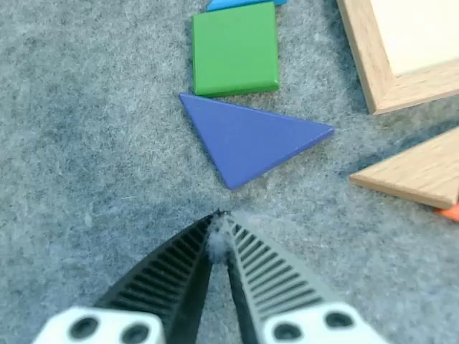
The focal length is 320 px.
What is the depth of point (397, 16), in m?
0.125
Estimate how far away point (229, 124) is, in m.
0.129
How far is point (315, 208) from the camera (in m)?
0.128
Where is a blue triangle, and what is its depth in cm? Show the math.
Pixel: (247, 141)
Endpoints: (240, 186), (257, 109)
Size in the image = sqrt((257 - 240)^2 + (186 - 109)^2) = 79 px
Real size ≈ 3.1 cm
Distance from the camera = focal length * real size / size in the image = 320 * 3.1 / 79 = 12.6 cm
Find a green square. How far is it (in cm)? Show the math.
Pixel: (234, 39)
Endpoints: (193, 52), (277, 46)
Size in the image = sqrt((277 - 193)^2 + (52 - 46)^2) = 84 px
Real size ≈ 3.4 cm
Distance from the camera = focal length * real size / size in the image = 320 * 3.4 / 84 = 13.0 cm
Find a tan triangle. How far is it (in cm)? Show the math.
Pixel: (421, 175)
Endpoints: (404, 151), (428, 204)
Size in the image = sqrt((428 - 404)^2 + (204 - 151)^2) = 58 px
Real size ≈ 2.0 cm
Distance from the camera = focal length * real size / size in the image = 320 * 2.0 / 58 = 11.0 cm
